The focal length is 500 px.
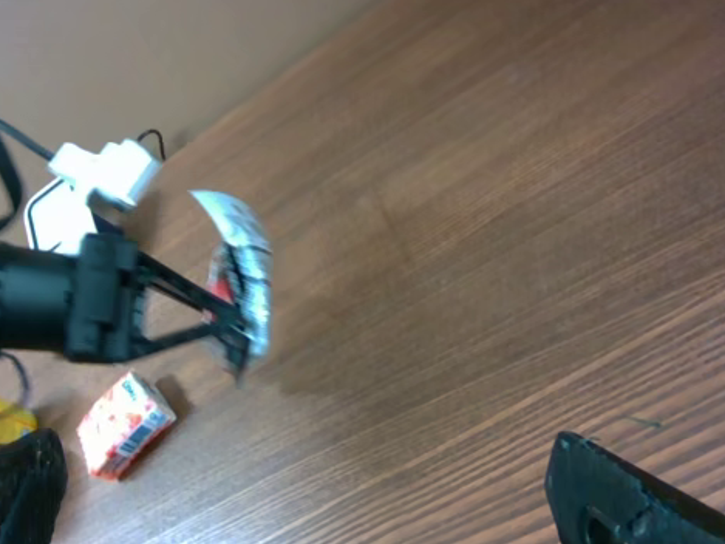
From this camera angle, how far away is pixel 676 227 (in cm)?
31.0

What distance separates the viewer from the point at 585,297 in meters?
0.309

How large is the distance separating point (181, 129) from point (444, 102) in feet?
1.196

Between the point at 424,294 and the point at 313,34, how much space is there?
43.3 cm

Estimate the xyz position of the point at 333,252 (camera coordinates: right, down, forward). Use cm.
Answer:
(-2.5, -1.6, 41.7)

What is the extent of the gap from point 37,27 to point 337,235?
414 mm

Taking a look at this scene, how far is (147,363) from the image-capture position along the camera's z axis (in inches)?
17.33

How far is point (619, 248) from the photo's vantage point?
1.043ft

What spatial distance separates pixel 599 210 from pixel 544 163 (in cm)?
5.9

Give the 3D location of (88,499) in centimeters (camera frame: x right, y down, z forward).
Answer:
(-22.1, 18.5, 38.2)

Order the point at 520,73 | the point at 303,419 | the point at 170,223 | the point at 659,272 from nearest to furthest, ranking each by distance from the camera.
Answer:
1. the point at 659,272
2. the point at 303,419
3. the point at 520,73
4. the point at 170,223

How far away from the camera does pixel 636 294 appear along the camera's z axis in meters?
0.298

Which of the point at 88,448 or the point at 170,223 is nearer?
the point at 88,448

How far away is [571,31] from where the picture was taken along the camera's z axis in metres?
0.441

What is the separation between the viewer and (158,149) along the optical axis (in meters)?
0.648

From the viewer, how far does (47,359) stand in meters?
0.517

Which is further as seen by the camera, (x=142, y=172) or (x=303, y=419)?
(x=303, y=419)

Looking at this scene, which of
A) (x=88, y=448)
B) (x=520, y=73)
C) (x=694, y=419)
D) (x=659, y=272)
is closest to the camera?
(x=694, y=419)

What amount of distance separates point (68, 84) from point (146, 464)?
1.473 ft

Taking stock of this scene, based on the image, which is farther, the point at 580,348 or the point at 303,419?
the point at 303,419

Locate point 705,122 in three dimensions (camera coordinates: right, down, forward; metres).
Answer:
(0.215, -0.094, 0.340)

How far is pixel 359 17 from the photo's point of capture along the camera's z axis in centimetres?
62.4

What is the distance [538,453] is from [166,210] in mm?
474
